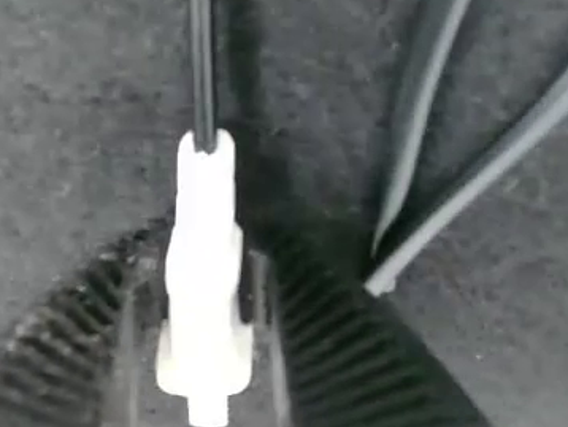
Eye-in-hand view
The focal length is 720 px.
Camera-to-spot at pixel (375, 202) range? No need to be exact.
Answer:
Around 113 millimetres
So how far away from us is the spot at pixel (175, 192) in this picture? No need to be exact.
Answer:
Around 115 millimetres
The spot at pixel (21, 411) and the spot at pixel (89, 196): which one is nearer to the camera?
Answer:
The spot at pixel (21, 411)
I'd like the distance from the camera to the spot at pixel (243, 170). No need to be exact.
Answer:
Around 111 millimetres
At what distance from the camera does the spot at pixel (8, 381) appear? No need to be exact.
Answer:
Around 91 millimetres
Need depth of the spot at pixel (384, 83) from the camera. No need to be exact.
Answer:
Around 98 millimetres
